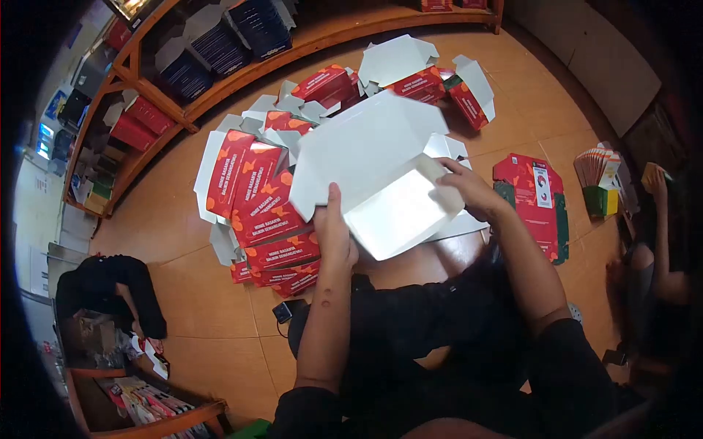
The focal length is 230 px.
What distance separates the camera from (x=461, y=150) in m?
0.660

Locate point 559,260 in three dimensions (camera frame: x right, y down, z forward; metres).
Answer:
(0.647, 0.125, 0.501)

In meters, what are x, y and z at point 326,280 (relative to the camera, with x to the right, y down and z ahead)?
(-0.049, 0.089, 0.333)

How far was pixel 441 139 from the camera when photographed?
686 mm

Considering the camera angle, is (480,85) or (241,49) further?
(241,49)

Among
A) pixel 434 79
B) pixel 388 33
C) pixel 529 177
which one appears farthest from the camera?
pixel 388 33

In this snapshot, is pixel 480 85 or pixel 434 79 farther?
pixel 480 85

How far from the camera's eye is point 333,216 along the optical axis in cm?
33.3

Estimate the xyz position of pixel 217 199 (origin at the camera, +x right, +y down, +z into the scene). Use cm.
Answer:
(-27.7, -4.3, 37.7)

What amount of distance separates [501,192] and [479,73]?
436 mm

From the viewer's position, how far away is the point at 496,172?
2.075ft

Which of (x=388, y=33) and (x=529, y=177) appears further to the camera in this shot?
(x=388, y=33)

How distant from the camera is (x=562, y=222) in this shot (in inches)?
20.61

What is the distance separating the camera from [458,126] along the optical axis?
727 millimetres

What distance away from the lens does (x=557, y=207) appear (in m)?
0.543

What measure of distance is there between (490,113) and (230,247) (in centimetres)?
103.0

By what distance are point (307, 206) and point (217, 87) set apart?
1.208 meters

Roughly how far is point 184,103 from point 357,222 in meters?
1.385

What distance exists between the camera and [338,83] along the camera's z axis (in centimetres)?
60.6

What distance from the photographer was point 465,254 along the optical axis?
0.586 meters

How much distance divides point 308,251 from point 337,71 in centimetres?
53.3

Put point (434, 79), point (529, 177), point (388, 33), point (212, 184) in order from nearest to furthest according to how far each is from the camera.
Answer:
point (212, 184) → point (434, 79) → point (529, 177) → point (388, 33)

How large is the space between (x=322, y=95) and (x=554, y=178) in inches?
33.19
